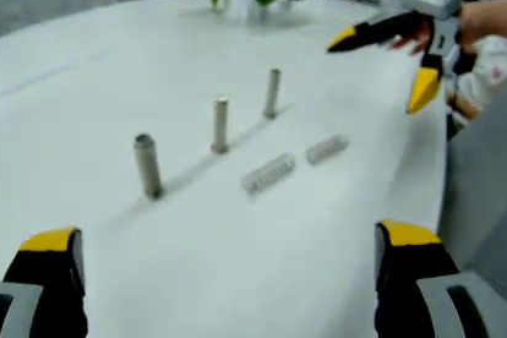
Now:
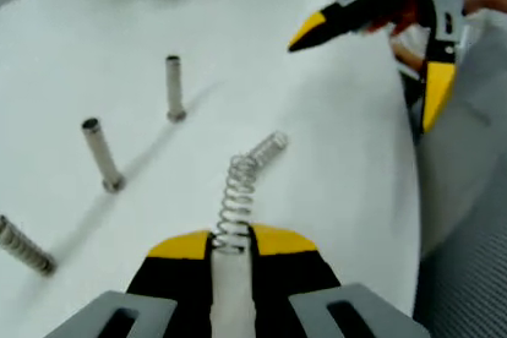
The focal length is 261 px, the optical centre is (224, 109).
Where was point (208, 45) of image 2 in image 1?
[294, 71]
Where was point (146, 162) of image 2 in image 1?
[245, 140]
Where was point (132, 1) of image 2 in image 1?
[229, 26]
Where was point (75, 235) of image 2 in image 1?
[185, 177]
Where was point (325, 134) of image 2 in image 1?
[376, 144]
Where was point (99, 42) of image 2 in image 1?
[204, 54]
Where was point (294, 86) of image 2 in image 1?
[358, 109]
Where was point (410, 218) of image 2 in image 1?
[432, 213]
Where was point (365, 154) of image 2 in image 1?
[404, 163]
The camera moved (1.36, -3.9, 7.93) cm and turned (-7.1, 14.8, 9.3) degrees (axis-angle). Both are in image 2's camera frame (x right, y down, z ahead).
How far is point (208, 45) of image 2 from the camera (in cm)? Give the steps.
Same point in image 1: (294, 71)
Lens distortion: small
With the camera's turn undone = (294, 71) rotated by (7.1, -14.8, -9.3) degrees = (217, 33)
Disparity in y = 33 - 45 = -12 px
Pixels from centre = 33 - 109 = -76 px
Depth = (focal length × move down - pixels from centre × move ahead) / disparity = (261 × (-3.9) - (-76) × 7.93) / (-12) = (-1017.9 - (-602.68)) / (-12) = -415.22 / (-12) = 34.6 cm
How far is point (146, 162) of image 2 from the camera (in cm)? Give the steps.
Same point in image 1: (245, 140)
Lens distortion: small
With the camera's turn undone = (245, 140) rotated by (7.1, -14.8, -9.3) degrees = (179, 109)
Disparity in y = 109 - 162 = -53 px
Pixels from centre = 109 - 109 = 0 px
Depth = (focal length × move down - pixels from centre × move ahead) / disparity = (261 × (-3.9) - 0 × 7.93) / (-53) = (-1017.9 - 0) / (-53) = -1017.9 / (-53) = 19.2 cm
